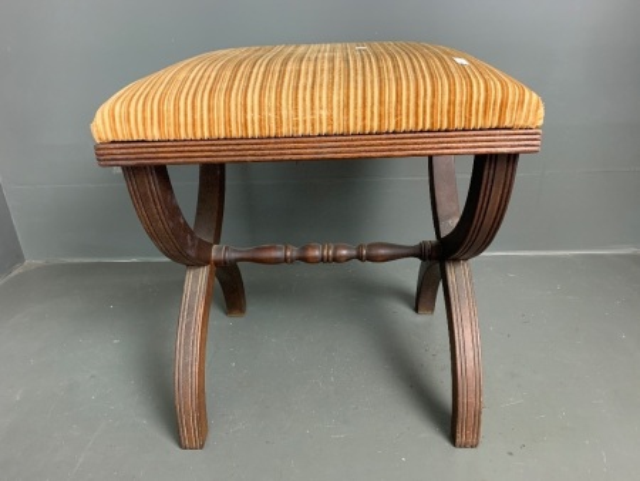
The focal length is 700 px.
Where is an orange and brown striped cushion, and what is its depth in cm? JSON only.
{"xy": [317, 93], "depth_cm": 76.6}
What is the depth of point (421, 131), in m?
0.776
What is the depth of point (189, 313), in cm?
98.1
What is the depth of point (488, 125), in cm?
77.3
